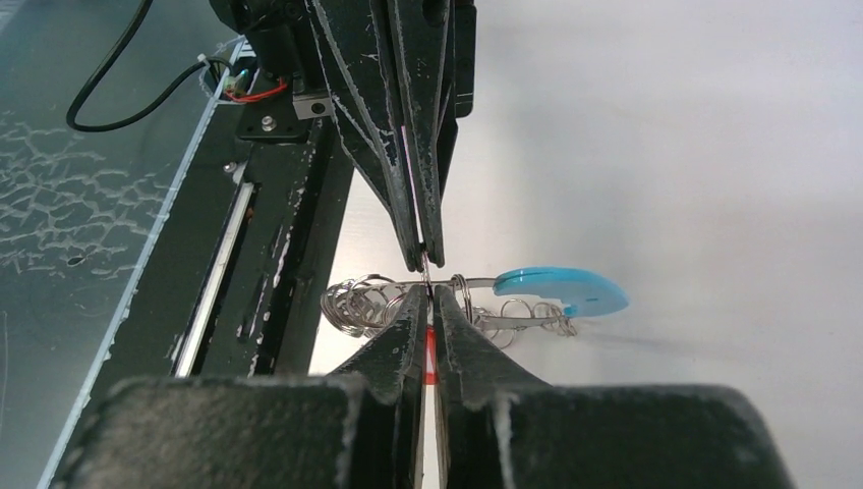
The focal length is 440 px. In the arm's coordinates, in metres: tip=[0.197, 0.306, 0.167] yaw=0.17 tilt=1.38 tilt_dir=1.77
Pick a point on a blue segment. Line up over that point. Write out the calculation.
Blue segment: pixel (522, 284)
Spot straight below the gripper: (466, 382)
Gap right in the picture ~ 0.033 m
Gap up in the picture ~ 0.009 m
Picture right, in the arm's axes = (cos(yaw), sin(yaw)) = (cos(0.17), sin(0.17)) = (0.986, 0.169)
Picture up, in the arm's axes = (-sin(yaw), cos(yaw)) = (-0.169, 0.986)
Move = gap right * picture right + gap up * picture up = 0.033 * (0.986, 0.169) + 0.009 * (-0.169, 0.986) = (0.031, 0.014) m
Target = tip + move = (0.197, 0.306) + (0.031, 0.014) = (0.228, 0.320) m
Distance to move = sqrt(0.031**2 + 0.014**2) = 0.034 m
Lined up to begin with (within 0.02 m)? 0.034 >= 0.02, so no
